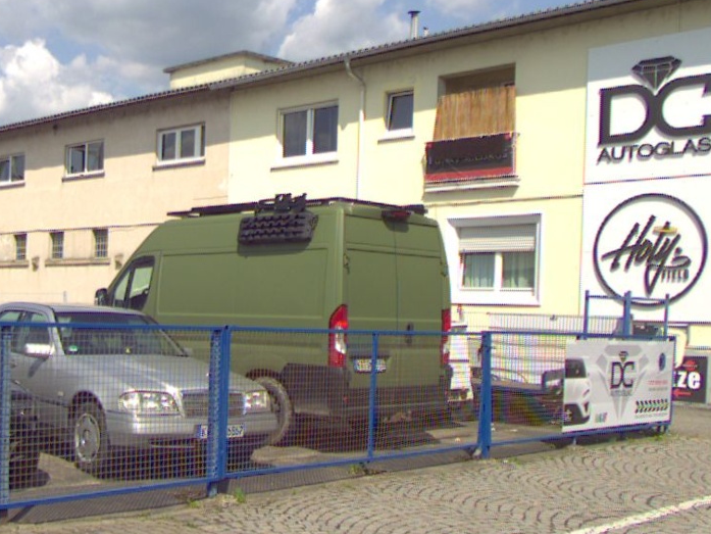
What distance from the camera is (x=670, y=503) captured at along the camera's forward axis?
8751mm

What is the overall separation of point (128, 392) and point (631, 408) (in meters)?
7.42

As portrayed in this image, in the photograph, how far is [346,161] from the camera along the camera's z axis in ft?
80.8

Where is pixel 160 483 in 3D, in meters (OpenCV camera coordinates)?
(-1.36, 1.47, 7.01)

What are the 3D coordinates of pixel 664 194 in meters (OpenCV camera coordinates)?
(5.39, -1.22, 20.35)

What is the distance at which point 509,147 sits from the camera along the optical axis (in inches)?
864

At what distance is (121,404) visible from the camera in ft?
26.7

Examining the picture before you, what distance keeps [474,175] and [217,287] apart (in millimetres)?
11959

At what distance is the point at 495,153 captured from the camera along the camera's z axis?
22148mm

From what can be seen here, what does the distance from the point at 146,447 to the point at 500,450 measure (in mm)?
4612

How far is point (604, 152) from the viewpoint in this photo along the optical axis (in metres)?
21.1

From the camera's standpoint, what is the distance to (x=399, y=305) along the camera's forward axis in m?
11.1

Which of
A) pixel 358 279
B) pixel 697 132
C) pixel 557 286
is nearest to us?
pixel 358 279

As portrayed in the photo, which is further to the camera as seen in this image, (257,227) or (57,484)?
(257,227)

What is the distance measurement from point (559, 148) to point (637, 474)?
479 inches

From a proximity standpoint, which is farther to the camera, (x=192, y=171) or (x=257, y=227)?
(x=192, y=171)

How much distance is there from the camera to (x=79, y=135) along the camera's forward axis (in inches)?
1208

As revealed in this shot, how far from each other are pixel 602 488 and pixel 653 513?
36.7 inches

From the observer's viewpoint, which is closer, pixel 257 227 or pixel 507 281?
pixel 257 227

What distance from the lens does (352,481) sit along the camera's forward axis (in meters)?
8.69

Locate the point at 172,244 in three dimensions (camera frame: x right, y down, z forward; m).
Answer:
(-2.16, -0.27, 11.96)

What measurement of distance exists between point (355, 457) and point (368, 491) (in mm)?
690

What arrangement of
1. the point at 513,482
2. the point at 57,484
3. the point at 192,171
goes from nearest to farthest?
the point at 57,484 → the point at 513,482 → the point at 192,171
